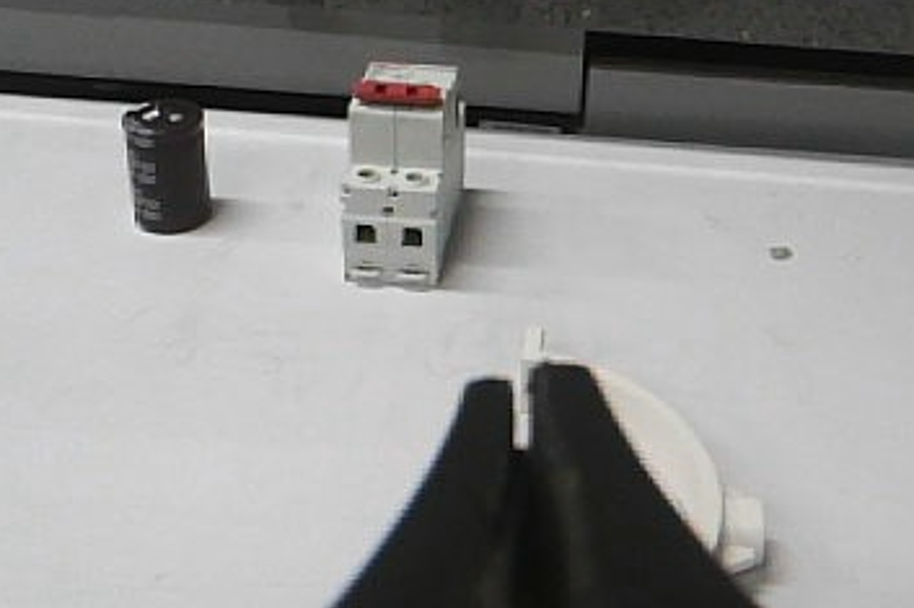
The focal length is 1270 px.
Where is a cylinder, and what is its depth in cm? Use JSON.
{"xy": [161, 128], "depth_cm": 49.2}
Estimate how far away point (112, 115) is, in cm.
60.3
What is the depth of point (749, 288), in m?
0.490
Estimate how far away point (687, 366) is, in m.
0.445
